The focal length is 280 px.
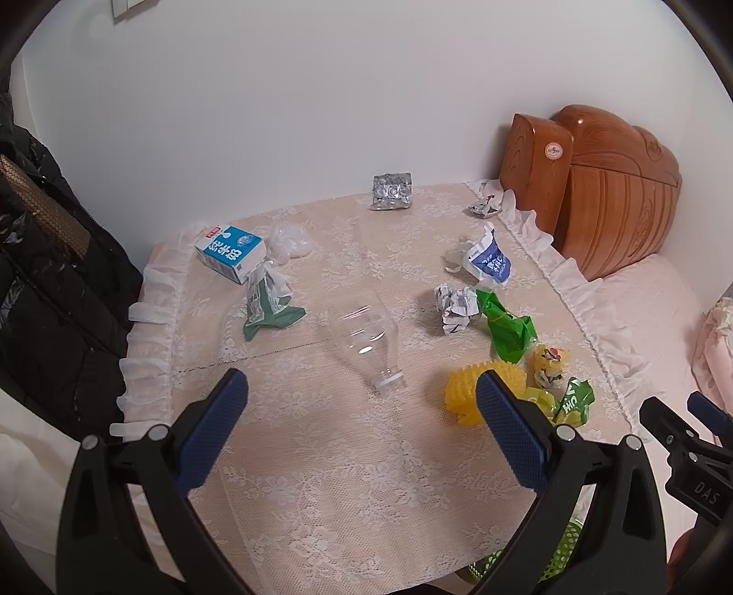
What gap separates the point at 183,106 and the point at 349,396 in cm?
47.4

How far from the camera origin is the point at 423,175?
518 millimetres

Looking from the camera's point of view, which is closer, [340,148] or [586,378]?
[586,378]

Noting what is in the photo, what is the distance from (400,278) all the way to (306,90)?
325 mm

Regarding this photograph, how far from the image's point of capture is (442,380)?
0.289 m

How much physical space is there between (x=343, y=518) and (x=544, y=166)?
0.634 m

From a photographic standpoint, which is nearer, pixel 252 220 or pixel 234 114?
pixel 234 114

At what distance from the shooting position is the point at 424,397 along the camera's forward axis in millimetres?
279

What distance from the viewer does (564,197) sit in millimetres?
484

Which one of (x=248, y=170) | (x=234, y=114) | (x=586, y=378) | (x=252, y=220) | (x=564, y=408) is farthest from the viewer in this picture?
(x=252, y=220)

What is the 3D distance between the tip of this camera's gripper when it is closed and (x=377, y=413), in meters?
0.162

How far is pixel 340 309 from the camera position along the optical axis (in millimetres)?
354

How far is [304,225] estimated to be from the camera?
1.501 ft

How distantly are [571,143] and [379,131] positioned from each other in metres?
0.415

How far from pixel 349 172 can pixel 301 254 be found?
0.629ft

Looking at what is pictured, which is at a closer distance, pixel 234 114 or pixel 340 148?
pixel 234 114

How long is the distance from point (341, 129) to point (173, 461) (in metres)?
0.483

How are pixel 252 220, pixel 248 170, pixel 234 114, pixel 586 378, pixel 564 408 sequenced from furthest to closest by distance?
1. pixel 252 220
2. pixel 248 170
3. pixel 234 114
4. pixel 586 378
5. pixel 564 408

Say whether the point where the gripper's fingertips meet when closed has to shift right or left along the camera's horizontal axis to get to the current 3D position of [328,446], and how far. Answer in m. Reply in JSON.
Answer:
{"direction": "left", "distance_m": 0.032}

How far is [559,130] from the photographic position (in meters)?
0.388

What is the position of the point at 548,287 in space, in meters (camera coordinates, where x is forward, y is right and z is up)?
(0.367, 0.288, 0.018)

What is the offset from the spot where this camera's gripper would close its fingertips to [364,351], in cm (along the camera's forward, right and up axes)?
(18.6, 0.4, -2.5)

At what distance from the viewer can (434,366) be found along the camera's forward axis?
0.987 ft

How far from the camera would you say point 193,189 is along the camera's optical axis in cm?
40.6

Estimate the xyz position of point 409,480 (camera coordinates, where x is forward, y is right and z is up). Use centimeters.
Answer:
(22.4, 4.5, -17.1)

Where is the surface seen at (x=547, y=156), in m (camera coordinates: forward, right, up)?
(0.411, 0.364, 0.278)

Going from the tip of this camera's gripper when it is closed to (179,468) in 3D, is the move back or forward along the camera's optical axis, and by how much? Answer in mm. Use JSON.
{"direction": "back", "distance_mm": 75}
